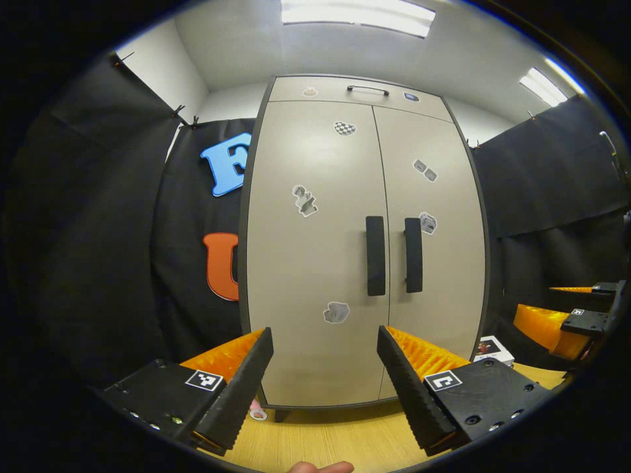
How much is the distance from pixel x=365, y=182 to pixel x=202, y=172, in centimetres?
around 67.5 cm

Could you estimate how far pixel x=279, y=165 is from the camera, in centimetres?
around 33.9 cm

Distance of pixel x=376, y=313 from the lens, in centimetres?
around 31.9 cm

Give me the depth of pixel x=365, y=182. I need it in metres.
around 0.347 m

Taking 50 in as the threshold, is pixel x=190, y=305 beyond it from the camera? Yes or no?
no

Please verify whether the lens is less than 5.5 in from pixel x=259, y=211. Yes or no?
no

